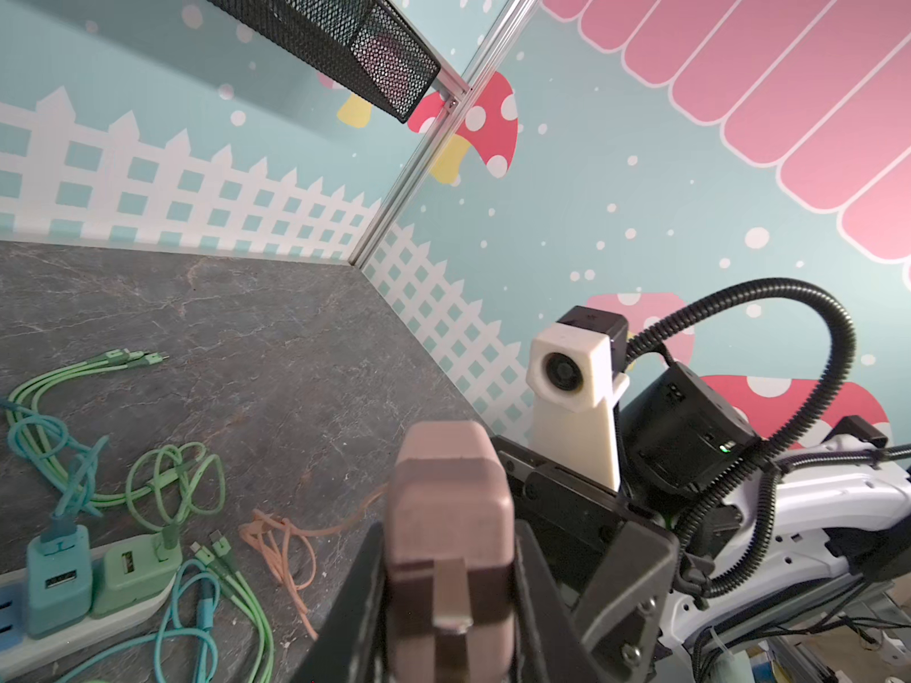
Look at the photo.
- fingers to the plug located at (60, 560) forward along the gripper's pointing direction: 8.5 cm
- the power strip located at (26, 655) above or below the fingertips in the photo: below
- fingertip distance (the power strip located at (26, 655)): 30.7 cm
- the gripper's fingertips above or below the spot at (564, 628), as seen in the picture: above
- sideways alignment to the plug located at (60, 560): 22.6 cm left
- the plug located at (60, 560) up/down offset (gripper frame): 12.7 cm down
